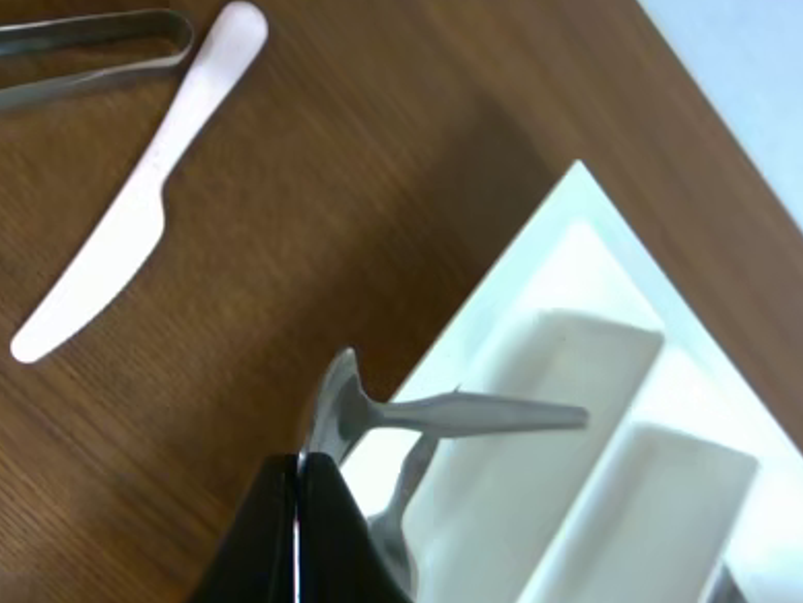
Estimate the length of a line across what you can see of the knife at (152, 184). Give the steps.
Physical span ≈ 17.2 cm
Opposite edges: (45, 355), (261, 13)
Span in the image = √((261 - 45)² + (355 - 13)²) = 404 px
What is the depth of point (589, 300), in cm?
32.3
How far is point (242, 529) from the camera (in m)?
0.070
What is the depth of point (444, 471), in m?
0.302
